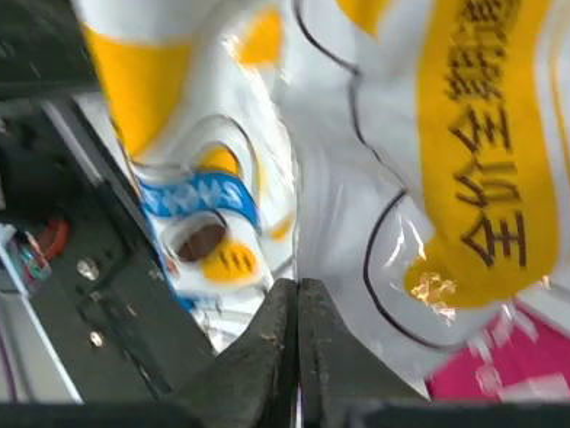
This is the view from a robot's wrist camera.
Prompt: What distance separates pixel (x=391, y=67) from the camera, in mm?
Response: ~158 mm

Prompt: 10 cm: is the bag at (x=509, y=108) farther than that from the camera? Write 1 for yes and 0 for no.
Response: 1

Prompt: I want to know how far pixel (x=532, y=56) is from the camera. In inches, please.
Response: ~7 in

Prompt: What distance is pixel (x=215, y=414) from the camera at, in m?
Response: ~0.07 m

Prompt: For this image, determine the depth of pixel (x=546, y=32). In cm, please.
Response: ~17 cm

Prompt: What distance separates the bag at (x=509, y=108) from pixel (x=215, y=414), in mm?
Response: ~126 mm

